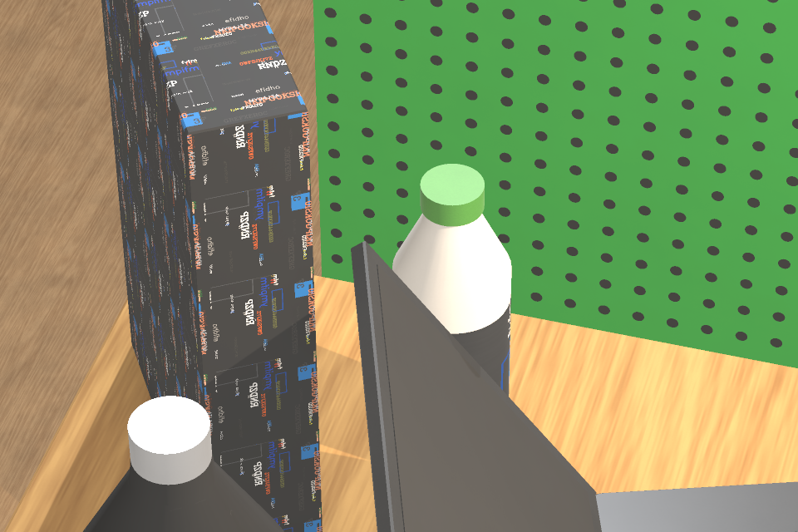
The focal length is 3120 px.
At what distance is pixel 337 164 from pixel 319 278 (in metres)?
0.381

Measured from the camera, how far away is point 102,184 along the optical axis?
2992mm

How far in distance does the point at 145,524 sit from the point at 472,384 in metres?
0.321

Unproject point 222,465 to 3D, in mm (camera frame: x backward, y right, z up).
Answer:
(-1440, -81, -92)

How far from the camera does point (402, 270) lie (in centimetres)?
147.6

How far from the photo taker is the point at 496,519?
1.382 metres

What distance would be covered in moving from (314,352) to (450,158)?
0.605 meters

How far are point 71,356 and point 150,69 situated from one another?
1.472 meters

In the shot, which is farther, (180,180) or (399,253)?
(399,253)

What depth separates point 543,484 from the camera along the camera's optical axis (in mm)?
1460

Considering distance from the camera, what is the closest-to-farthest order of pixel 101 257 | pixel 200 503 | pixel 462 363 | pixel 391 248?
pixel 200 503
pixel 462 363
pixel 391 248
pixel 101 257

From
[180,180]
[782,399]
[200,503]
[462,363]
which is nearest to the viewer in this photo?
[200,503]

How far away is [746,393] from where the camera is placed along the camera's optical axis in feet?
5.221

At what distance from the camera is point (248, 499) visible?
117.6 centimetres

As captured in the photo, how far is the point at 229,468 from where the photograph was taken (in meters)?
1.442

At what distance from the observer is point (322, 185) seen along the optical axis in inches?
80.63

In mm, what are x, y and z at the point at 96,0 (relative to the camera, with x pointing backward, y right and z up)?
(-3210, -311, 273)

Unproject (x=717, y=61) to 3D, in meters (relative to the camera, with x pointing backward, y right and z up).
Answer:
(-1.888, 0.193, 0.123)

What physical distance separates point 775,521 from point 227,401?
283 mm

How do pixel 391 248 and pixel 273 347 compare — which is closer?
pixel 273 347

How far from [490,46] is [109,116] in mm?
1188

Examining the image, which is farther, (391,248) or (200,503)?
(391,248)

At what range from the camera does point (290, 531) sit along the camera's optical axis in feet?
4.863
